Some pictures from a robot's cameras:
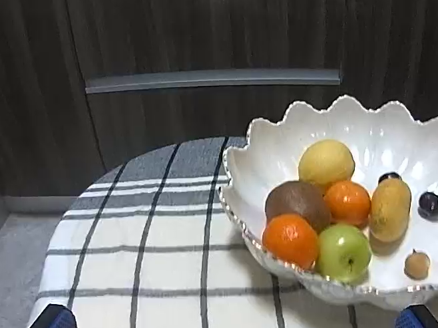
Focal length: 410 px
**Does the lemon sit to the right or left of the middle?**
right

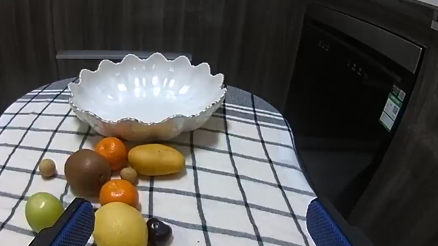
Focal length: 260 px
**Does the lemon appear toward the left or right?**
left

